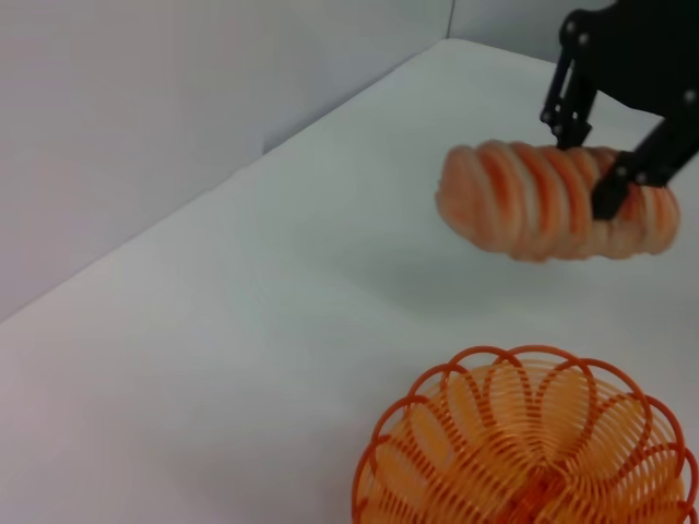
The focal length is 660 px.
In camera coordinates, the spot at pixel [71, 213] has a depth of 0.41 m.
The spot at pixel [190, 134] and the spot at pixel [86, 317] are 0.15 m apart.
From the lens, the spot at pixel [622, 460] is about 0.33 m away.
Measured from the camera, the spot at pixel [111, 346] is 0.39 m away.
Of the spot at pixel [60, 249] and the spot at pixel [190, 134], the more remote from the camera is the spot at pixel [190, 134].
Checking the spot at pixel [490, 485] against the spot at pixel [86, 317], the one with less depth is the spot at pixel [490, 485].
